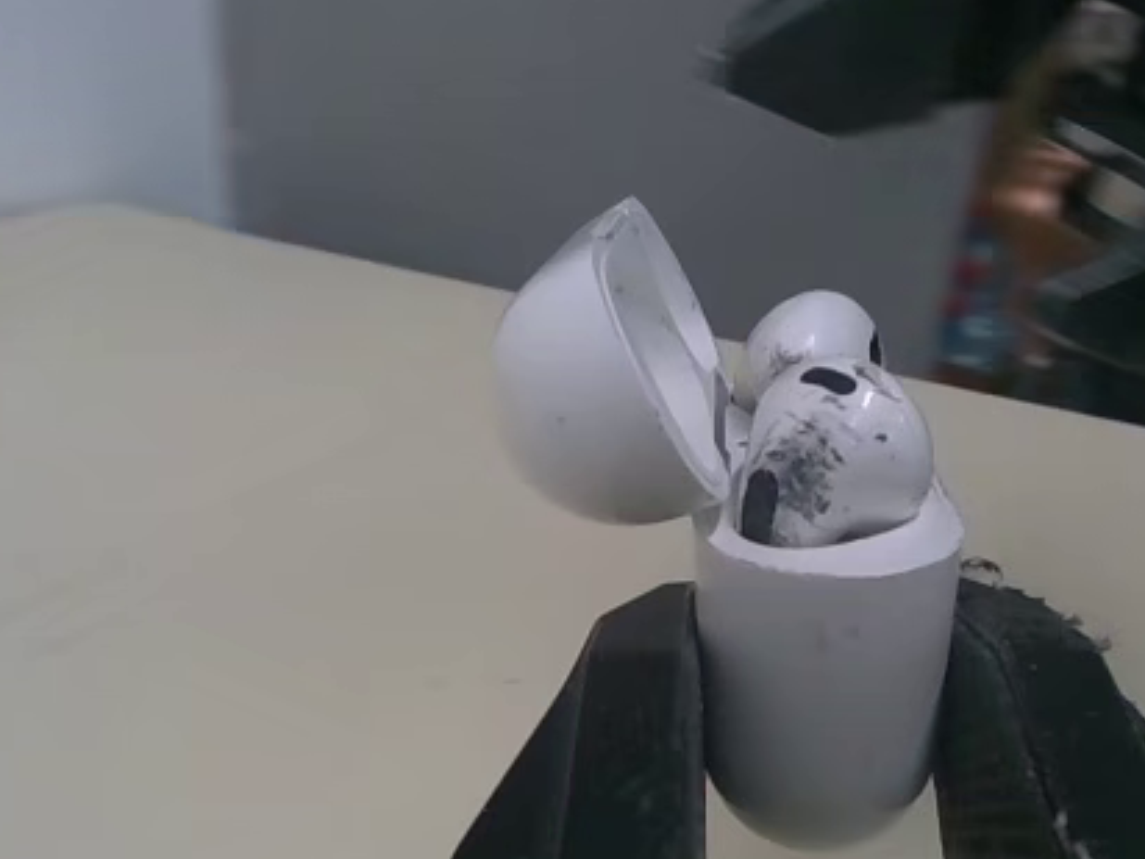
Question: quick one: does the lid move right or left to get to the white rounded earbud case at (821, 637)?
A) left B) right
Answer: B) right

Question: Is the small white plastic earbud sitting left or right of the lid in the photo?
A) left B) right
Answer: B) right

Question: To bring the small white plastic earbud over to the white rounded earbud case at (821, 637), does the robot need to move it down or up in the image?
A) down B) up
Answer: A) down

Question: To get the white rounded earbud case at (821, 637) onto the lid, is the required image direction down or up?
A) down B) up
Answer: B) up

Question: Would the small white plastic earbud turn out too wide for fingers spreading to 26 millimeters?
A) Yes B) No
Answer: B) No

